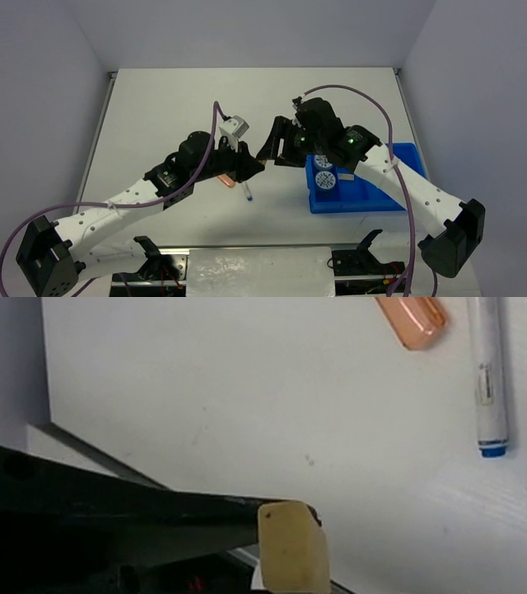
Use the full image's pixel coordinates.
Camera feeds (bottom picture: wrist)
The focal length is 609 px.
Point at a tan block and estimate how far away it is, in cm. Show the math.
Location: (294, 548)
Edges: (294, 500), (294, 592)
Size in pixels = 592 - 500 = 92 px
Physical size ~ 2.5 cm
Distance from the camera = focal length * physical size / size in pixels = 609 * 2.5 / 92 = 16.5 cm
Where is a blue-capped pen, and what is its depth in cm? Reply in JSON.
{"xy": [481, 310], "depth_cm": 31.0}
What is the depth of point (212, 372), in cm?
48.1
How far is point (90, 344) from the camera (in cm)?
59.4
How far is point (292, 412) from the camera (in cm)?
43.3
